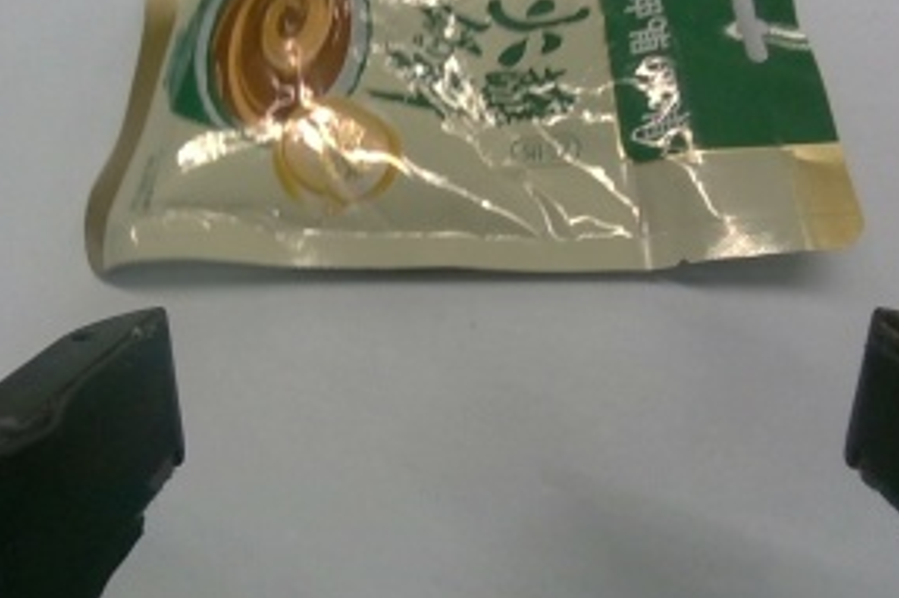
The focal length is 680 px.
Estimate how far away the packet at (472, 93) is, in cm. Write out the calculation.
Physical size ≈ 17.6 cm
Edges: (133, 93), (822, 93)
Size in the image = 822 - 133 = 689 px
Depth = focal length * physical size / size in the image = 680 * 17.6 / 689 = 17.4 cm
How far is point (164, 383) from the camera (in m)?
0.084
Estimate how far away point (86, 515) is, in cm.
6.8
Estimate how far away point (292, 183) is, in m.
0.162
